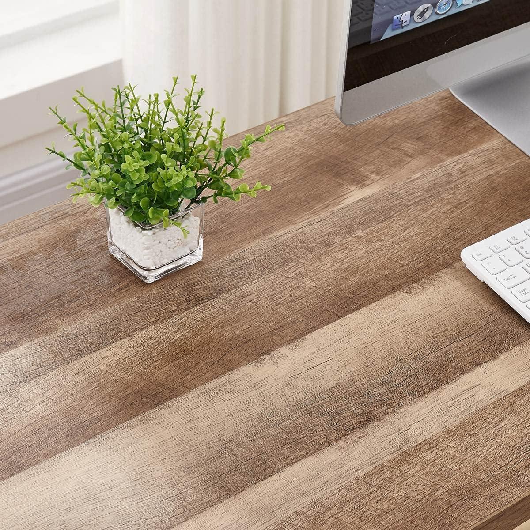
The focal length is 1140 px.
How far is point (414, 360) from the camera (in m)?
1.131
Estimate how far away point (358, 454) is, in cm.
105.8
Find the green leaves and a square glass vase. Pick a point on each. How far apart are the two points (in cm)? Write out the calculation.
Green leaves: pixel (154, 154), depth ≈ 112.1 cm
Square glass vase: pixel (156, 242), depth ≈ 116.7 cm
Offset in the image plane ≈ 8.5 cm
Depth offset = 116.7 - 112.1 = 4.6 cm
Total distance = sqrt(offset in the image plane^2 + depth offset^2) = sqrt(8.5^2 + 4.6^2) = 9.7 cm
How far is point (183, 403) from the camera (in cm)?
109.1
